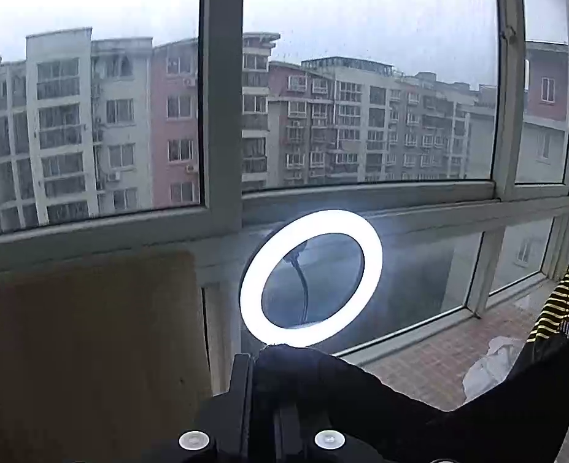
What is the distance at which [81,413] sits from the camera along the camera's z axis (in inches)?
19.18

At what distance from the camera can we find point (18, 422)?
0.43m

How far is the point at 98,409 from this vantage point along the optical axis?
1.642ft

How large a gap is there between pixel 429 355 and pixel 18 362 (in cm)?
97.0

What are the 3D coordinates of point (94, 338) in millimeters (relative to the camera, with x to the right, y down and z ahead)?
(-278, 153, 485)

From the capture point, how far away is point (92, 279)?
47.5 centimetres

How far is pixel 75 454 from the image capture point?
48.7 cm

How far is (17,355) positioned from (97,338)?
0.438 feet

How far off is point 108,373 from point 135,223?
23.5 centimetres

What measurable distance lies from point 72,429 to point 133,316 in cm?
23.3

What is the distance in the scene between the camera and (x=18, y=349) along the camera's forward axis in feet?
1.41

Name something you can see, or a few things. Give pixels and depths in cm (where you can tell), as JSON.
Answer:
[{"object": "black garment", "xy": [398, 406]}, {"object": "brown panel", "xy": [48, 366], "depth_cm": 45.4}, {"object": "lit ring light", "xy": [310, 278]}]

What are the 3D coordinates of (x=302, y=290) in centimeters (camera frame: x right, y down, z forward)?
(3.0, 9.5, 60.7)

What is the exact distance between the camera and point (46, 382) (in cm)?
45.4

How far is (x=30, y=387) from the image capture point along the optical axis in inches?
17.34
